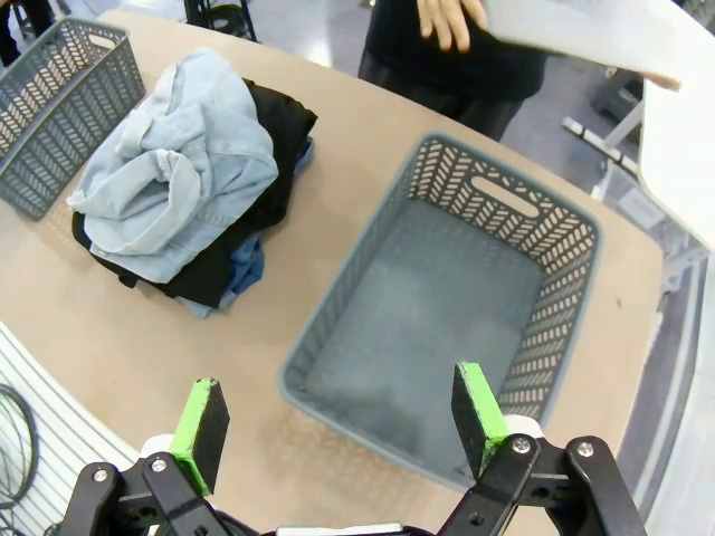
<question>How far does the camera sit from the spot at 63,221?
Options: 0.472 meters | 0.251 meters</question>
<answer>0.472 meters</answer>
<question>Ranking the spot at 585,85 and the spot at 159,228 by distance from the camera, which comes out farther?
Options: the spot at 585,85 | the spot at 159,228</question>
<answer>the spot at 585,85</answer>
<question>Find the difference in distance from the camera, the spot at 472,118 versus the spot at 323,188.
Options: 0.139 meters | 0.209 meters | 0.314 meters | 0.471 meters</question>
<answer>0.209 meters</answer>
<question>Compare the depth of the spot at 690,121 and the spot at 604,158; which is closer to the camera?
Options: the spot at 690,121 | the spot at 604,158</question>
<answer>the spot at 690,121</answer>
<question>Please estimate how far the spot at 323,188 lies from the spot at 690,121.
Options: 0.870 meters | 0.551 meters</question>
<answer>0.870 meters</answer>
